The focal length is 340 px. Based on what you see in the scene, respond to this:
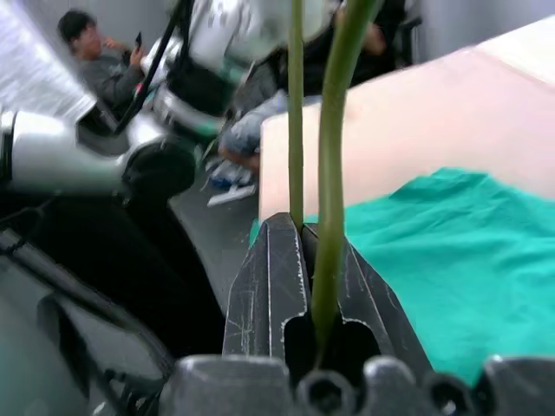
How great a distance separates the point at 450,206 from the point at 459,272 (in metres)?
0.074

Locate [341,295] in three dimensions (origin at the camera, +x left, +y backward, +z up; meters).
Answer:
(-0.012, -0.062, -0.016)

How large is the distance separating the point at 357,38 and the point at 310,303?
4.6 centimetres

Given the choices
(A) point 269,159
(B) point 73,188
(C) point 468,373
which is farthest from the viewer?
(A) point 269,159

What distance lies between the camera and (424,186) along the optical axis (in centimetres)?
34.7

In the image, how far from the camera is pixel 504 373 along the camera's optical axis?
0.147 feet

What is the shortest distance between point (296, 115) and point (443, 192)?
0.942ft

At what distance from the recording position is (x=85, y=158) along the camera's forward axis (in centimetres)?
29.1

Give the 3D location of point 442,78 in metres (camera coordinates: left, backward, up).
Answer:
(-0.260, -0.526, 0.198)

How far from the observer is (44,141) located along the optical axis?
275 mm

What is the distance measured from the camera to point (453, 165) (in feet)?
1.205

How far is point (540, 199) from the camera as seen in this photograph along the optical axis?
280mm

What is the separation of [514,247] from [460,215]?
0.054m

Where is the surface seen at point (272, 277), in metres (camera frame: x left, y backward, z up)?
(0.000, -0.064, -0.013)

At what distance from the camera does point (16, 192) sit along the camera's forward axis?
284mm

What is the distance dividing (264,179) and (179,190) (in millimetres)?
186

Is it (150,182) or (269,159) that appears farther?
(269,159)

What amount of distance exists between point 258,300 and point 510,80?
53.7 centimetres

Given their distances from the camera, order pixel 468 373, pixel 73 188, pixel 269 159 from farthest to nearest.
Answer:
1. pixel 269 159
2. pixel 73 188
3. pixel 468 373

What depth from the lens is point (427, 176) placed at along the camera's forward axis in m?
0.353

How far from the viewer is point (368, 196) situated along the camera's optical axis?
1.240ft

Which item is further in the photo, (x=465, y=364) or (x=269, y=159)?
(x=269, y=159)

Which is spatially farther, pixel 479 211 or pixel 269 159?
pixel 269 159
